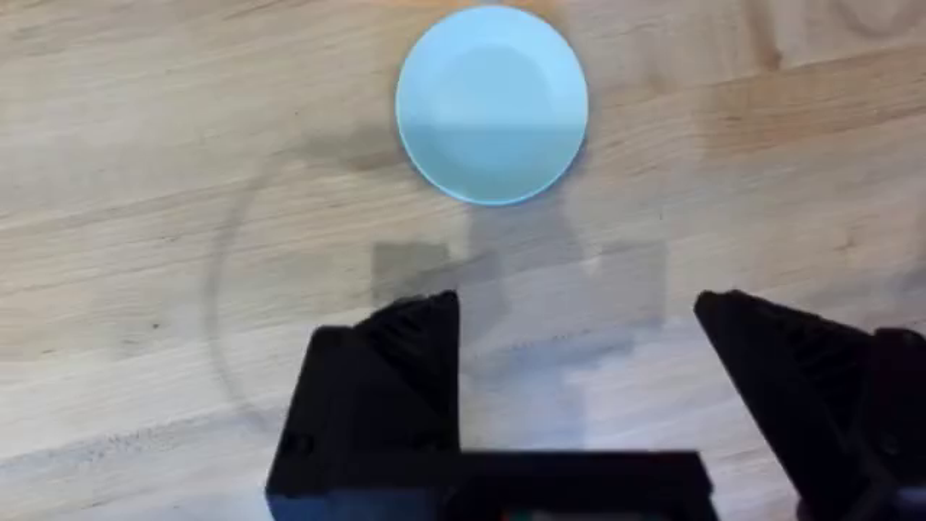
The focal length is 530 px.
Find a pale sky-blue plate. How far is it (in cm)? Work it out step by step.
Location: (494, 89)
Endpoints: (397, 105), (586, 105)
Span in the image = 586 − 397 = 189 px
True span ≈ 11.3 cm
Depth = focal length × true span ÷ span in the image = 530 × 11.3 ÷ 189 = 31.7 cm
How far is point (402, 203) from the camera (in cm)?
32.6
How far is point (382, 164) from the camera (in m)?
0.322
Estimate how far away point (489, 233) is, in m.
0.331
